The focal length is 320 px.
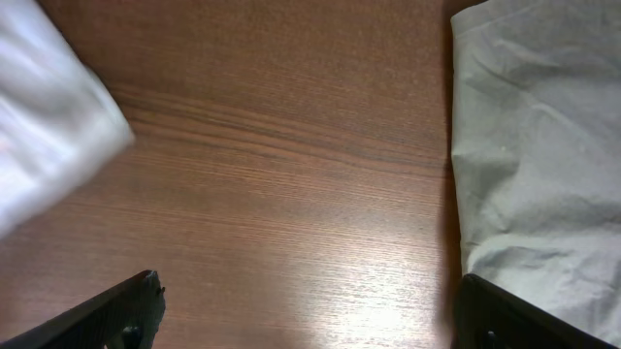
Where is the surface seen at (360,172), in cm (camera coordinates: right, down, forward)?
(5.1, -0.2, 30.5)

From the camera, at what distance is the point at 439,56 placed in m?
0.298

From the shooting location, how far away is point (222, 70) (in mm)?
268

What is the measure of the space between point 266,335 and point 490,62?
0.341m

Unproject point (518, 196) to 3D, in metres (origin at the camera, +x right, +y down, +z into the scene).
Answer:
(0.199, 0.021, 0.294)

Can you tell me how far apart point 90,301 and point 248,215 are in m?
0.224

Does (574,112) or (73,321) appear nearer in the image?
(73,321)

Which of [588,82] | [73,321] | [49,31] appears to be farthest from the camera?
[588,82]

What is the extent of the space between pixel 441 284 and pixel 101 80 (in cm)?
38.4

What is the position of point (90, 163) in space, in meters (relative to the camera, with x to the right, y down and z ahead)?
(-0.183, -0.009, 0.264)

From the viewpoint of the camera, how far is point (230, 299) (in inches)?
12.12

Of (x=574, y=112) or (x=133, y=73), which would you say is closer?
(x=133, y=73)

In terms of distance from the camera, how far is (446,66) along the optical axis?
0.986ft

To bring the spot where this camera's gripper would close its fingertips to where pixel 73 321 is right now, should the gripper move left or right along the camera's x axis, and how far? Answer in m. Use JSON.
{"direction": "left", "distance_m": 0.046}

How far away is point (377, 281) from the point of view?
33.1 cm

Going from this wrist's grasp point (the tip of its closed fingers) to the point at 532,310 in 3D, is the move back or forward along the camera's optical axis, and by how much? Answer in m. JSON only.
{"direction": "back", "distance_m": 0.026}

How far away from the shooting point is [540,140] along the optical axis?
0.286m

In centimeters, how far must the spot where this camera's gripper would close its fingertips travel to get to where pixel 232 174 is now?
20.6

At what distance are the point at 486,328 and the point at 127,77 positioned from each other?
0.946 ft

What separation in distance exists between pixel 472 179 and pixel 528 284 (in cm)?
12.6

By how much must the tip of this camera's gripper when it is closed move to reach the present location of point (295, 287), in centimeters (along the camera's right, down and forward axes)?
(-1.2, 8.0, 22.2)

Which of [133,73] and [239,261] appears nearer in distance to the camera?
[133,73]

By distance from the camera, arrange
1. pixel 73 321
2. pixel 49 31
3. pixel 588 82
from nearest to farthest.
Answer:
pixel 73 321
pixel 49 31
pixel 588 82

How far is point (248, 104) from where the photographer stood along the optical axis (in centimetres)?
27.7

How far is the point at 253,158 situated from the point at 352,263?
0.480ft

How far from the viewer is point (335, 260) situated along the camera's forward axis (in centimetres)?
31.8

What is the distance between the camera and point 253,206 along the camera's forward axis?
294mm
